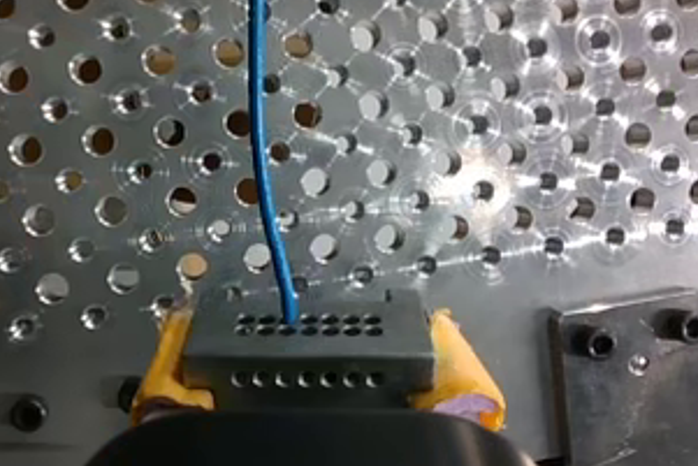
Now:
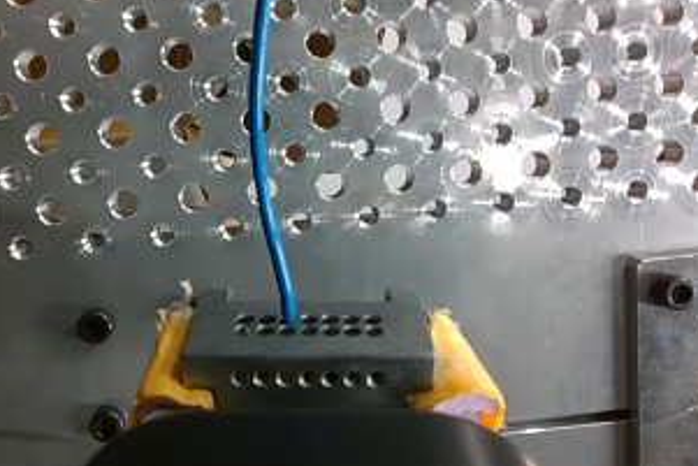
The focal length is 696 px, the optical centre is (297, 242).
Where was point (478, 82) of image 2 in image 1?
[394, 153]
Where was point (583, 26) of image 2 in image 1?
[489, 95]
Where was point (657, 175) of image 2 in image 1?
[571, 230]
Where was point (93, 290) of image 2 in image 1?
[26, 377]
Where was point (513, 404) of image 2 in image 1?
hidden
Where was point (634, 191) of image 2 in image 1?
[550, 247]
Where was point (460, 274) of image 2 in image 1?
hidden
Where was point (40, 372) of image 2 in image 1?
out of view
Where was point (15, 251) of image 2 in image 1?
out of view
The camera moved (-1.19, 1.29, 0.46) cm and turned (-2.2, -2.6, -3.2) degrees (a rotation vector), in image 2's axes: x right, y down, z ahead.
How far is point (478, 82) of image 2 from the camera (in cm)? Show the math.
Match in image 1: (394, 153)
Lens distortion: small
Corrected for the turn = (394, 153) rotated by (2.2, 2.6, 3.2) degrees = (433, 131)
Parallax in y = 131 - 82 = 49 px
Pixels from centre = 131 - 242 = -111 px
Depth = (focal length * move down - pixels from centre * move ahead) / parallax = (696 * 1.29 - (-111) * 0.46) / 49 = (897.84 - (-51.06)) / 49 = 948.9 / 49 = 19.4 cm
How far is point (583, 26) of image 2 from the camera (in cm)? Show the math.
Match in image 1: (489, 95)
Lens distortion: small
Corrected for the turn = (489, 95) rotated by (2.2, 2.6, 3.2) degrees = (534, 77)
Parallax in y = 77 - 26 = 51 px
Pixels from centre = 77 - 242 = -165 px
Depth = (focal length * move down - pixels from centre * move ahead) / parallax = (696 * 1.29 - (-165) * 0.46) / 51 = (897.84 - (-75.9)) / 51 = 973.74 / 51 = 19.1 cm
